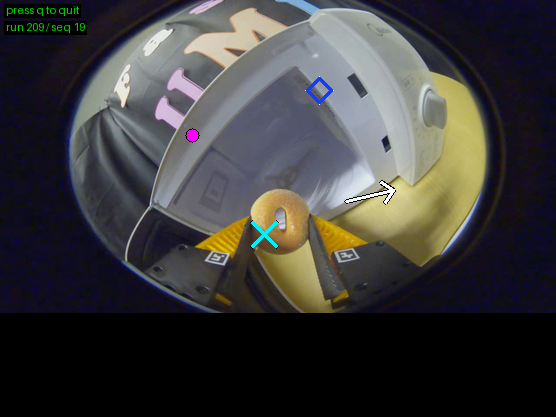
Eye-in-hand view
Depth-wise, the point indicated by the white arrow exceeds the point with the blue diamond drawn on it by 56 millimetres.
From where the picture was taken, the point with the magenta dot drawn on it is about 104 millimetres away.
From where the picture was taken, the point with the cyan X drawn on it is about 113 millimetres away.
